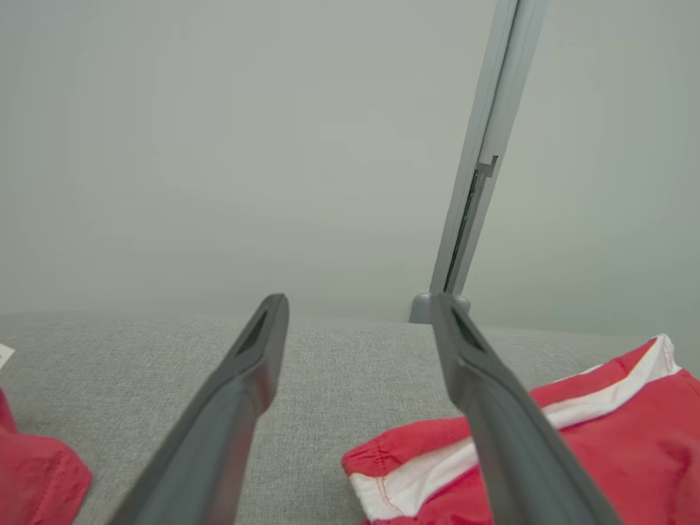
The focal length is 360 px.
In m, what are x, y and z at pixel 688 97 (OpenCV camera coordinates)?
(0.565, -0.278, 0.553)

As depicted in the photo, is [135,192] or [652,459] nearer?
[652,459]

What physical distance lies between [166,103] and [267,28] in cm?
18.3

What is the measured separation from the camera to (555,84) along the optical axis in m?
0.55

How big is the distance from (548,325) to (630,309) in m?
0.18

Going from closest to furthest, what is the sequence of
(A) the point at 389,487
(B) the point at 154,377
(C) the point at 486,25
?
(A) the point at 389,487 → (B) the point at 154,377 → (C) the point at 486,25

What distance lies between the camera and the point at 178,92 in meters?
0.53

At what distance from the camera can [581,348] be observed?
0.35 m

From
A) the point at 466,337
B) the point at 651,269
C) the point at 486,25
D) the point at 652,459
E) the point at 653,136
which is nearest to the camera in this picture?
the point at 466,337

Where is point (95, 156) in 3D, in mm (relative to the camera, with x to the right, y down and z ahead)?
(-392, -164, 565)

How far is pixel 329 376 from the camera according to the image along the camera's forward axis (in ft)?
0.90

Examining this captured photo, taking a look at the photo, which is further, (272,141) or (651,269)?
(651,269)

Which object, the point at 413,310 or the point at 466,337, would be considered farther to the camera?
the point at 413,310

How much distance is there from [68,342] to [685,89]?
0.90 meters

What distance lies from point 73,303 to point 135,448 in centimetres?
60.6

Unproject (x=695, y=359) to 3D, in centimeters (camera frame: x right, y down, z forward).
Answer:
(37.3, 10.5, 35.0)

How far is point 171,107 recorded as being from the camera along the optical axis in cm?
54.2

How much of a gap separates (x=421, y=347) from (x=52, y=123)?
0.62m

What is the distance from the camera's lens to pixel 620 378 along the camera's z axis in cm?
25.2

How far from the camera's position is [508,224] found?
64.2 cm

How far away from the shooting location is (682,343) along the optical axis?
1.275ft

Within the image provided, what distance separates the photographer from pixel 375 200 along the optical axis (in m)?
0.61

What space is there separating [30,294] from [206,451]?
81.9 cm
